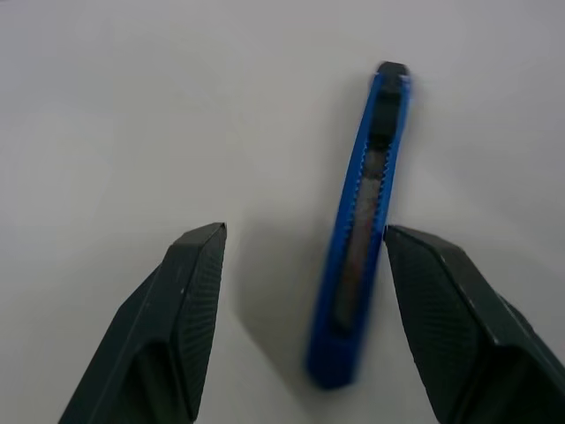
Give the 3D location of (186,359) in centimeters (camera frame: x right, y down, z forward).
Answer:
(-1.8, 2.7, 6.5)

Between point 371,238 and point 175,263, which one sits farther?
point 371,238

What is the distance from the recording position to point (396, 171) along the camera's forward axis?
11.9cm

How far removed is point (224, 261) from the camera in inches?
4.58

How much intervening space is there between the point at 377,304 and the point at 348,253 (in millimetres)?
17

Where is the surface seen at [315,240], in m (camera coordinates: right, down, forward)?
(0.011, 0.009, 0.114)

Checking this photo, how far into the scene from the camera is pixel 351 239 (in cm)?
10.7

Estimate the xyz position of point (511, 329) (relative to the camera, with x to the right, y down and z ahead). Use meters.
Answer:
(0.040, 0.020, 0.059)

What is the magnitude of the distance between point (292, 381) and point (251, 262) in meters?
0.038

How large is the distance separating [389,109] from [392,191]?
1.17 inches

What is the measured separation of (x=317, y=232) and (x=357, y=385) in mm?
47

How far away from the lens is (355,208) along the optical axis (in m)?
0.111

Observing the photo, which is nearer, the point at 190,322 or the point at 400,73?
the point at 190,322

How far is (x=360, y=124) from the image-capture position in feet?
0.411

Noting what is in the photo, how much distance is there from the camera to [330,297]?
0.102 meters

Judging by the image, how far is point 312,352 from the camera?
0.323 feet

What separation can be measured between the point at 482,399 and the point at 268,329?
2.30 inches

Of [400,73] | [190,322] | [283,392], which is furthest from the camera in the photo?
[400,73]

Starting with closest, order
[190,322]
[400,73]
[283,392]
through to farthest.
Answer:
[190,322] → [283,392] → [400,73]

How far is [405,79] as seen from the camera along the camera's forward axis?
0.424 ft

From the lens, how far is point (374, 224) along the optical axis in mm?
108
